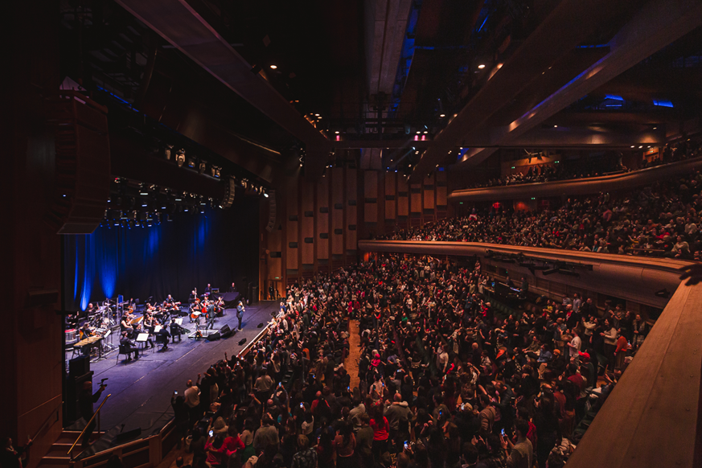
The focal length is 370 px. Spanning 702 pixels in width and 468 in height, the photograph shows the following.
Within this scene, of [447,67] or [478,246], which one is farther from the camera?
[478,246]

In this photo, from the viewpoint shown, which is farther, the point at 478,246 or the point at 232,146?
the point at 478,246

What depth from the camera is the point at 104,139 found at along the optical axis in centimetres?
562

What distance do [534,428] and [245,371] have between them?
18.8 ft

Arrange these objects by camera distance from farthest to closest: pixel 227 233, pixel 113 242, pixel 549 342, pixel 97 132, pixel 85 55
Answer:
1. pixel 227 233
2. pixel 113 242
3. pixel 549 342
4. pixel 85 55
5. pixel 97 132

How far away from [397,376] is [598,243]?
25.0 ft

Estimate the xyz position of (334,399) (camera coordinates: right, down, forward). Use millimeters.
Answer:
(-278, 2716, 6091)

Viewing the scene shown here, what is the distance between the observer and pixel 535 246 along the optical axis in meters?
13.2

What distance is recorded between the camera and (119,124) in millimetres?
8263

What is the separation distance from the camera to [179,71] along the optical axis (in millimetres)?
9843

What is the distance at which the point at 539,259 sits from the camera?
438 inches

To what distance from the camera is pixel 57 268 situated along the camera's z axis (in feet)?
21.2

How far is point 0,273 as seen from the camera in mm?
5556

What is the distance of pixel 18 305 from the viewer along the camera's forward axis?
5.71 m

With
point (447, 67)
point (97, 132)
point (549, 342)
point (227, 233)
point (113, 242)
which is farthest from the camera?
point (227, 233)

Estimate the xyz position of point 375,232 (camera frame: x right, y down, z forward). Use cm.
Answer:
(173, -9, 2578)

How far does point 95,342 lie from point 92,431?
517cm

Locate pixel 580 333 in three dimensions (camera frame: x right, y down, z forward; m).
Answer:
(5.23, 2.27, 8.46)

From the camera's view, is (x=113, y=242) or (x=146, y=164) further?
(x=113, y=242)

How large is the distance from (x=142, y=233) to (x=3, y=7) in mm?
14201

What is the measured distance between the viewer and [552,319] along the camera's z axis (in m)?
9.79

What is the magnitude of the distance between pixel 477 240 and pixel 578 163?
19.4 feet

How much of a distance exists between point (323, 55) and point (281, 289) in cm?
1482
